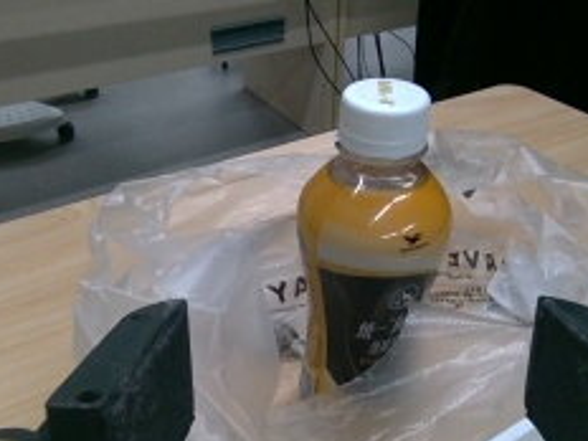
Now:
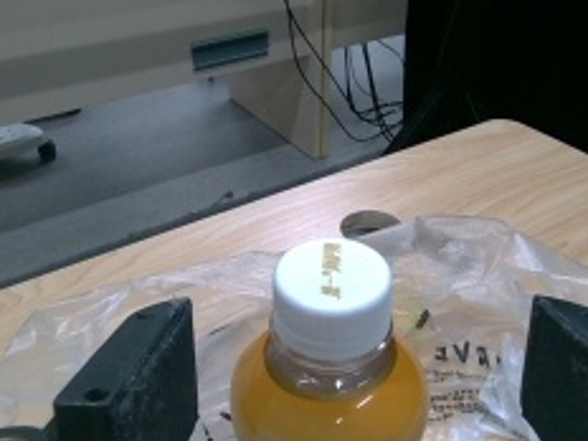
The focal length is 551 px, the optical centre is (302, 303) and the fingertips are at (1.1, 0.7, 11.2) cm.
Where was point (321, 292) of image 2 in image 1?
[379, 102]
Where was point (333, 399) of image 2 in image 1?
[382, 194]
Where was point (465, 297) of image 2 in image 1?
[475, 213]
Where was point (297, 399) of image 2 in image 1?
[354, 195]
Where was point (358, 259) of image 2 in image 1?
[404, 87]
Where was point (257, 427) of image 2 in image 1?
[321, 224]
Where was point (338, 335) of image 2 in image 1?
[391, 134]
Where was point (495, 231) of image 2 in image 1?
[504, 144]
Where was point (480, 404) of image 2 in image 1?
[487, 296]
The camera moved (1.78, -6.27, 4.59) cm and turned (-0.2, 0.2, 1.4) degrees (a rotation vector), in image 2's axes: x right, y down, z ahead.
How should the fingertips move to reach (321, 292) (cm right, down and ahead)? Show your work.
Match in image 1: (379, 102)
Lens distortion: small
With the camera's turn undone = (379, 102) rotated by (0.2, -0.2, -1.4) degrees = (372, 98)
Shift in y = 98 - 292 = -194 px
Pixels from centre = 98 - 303 = -205 px
Depth = (focal length * move down - pixels from centre * move ahead) / shift = (551 * (-6.27) - (-205) * 4.59) / (-194) = (-3454.77 - (-940.95)) / (-194) = -2513.82 / (-194) = 13.0 cm
Right of the camera = (x - centre x) * depth / focal length = (321 - 302) * 13.0 / 551 = 0.4 cm
Down from the camera = (y - centre y) * depth / focal length = (292 - 303) * 13.0 / 551 = -0.3 cm
From the fingertips = (right, down, depth) - fingertips = (0.4, -0.3, 13.0) - (1.1, 0.7, 11.2) = (-0.7, -1.0, 1.8) cm
Would closing now pinch that exact spot? no
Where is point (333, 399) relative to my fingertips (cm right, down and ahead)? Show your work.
Match in image 1: (382, 194)
Lens distortion: small
With the camera's turn undone = (382, 194) rotated by (0.2, -0.2, -1.4) degrees = (377, 190)
Shift in y = 190 - 399 = -209 px
Pixels from centre = 190 - 303 = -113 px
Depth = (focal length * move down - pixels from centre * move ahead) / shift = (551 * (-6.27) - (-113) * 4.59) / (-209) = (-3454.77 - (-518.67)) / (-209) = -2936.1 / (-209) = 14.0 cm
Right of the camera = (x - centre x) * depth / focal length = (333 - 302) * 14.0 / 551 = 0.8 cm
Down from the camera = (y - centre y) * depth / focal length = (399 - 303) * 14.0 / 551 = 2.4 cm
From the fingertips = (right, down, depth) - fingertips = (0.8, 2.4, 14.0) - (1.1, 0.7, 11.2) = (-0.3, 1.7, 2.8) cm
Would closing now pinch that exact spot? no
